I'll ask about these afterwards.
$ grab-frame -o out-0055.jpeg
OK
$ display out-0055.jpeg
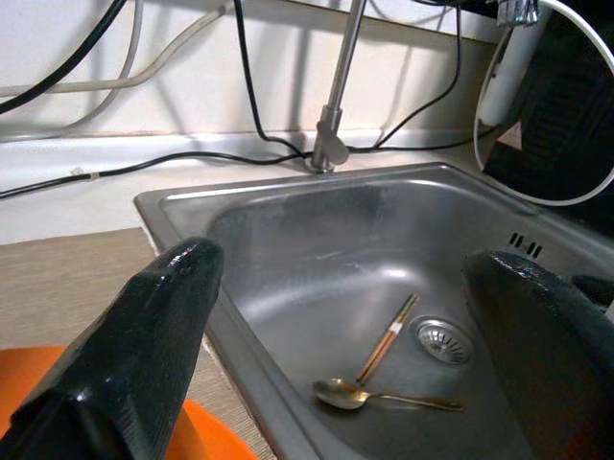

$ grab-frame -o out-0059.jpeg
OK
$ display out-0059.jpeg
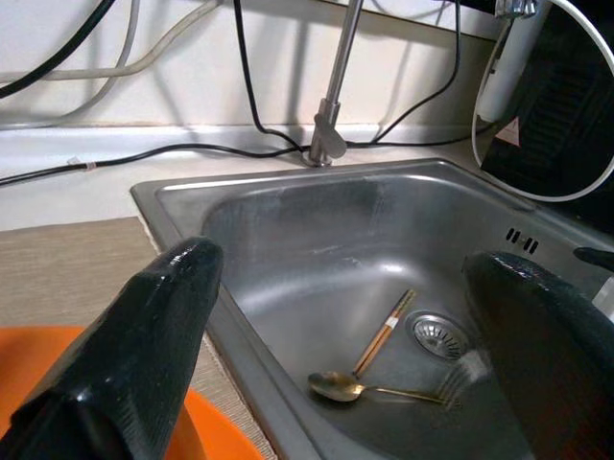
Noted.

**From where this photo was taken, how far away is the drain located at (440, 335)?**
Around 60.2 cm

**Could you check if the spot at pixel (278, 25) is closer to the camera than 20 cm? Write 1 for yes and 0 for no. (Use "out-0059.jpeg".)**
0

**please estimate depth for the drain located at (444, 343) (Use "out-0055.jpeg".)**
Around 59.5 cm

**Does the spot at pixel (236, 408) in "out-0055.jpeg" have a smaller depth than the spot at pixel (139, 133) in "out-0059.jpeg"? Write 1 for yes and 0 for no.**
1

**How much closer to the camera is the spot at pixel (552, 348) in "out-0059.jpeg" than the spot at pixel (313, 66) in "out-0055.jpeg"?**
47.7 cm

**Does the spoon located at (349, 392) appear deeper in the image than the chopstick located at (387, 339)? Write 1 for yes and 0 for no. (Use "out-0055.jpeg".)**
0

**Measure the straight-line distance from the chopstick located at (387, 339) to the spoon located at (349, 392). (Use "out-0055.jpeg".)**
Around 13.1 cm

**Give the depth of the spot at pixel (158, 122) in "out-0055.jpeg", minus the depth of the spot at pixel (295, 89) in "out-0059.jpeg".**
-8.8 cm

